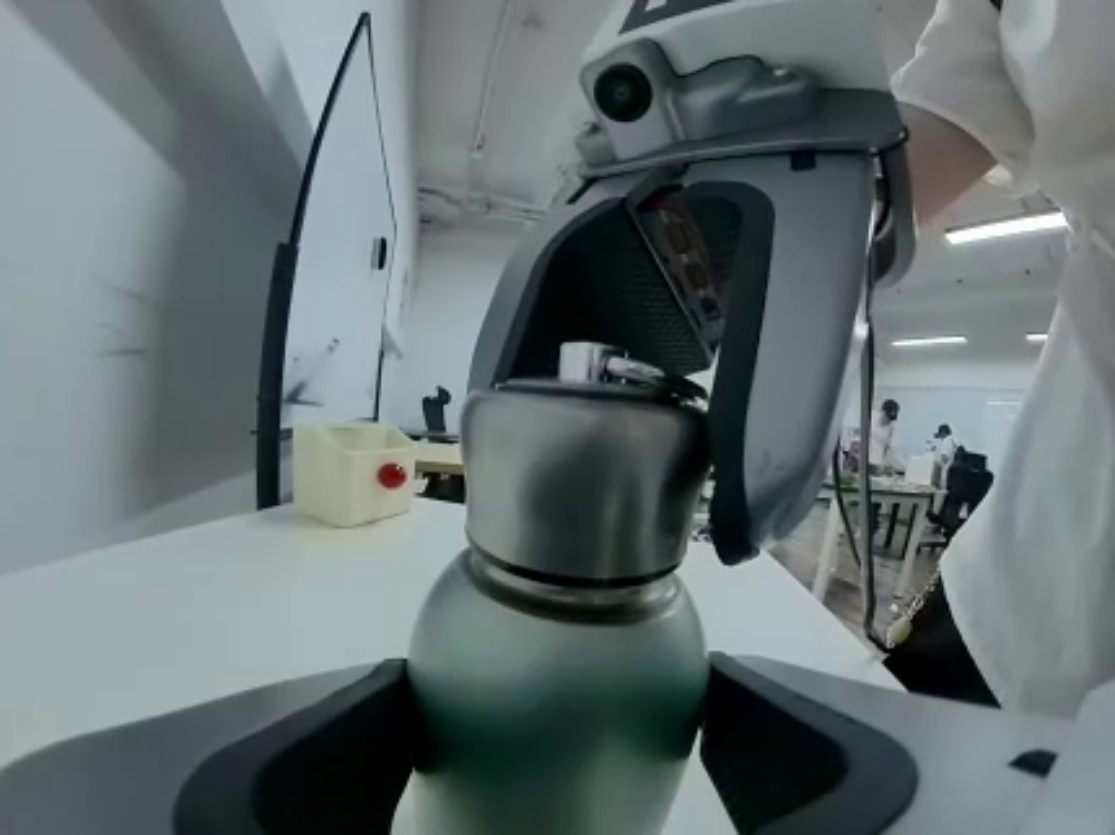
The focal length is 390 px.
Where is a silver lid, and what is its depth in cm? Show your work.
Position in the image: (584, 478)
Edge pixels: (584, 382), (584, 582)
Span in the image = 582 - 382 = 200 px
True span ≈ 4.1 cm
Depth = focal length · true span / span in the image = 390 · 4.1 / 200 = 8.0 cm
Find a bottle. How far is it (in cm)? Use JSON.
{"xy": [556, 652], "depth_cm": 7.8}
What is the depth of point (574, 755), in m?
0.076
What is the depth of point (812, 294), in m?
0.059
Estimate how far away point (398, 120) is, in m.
1.859
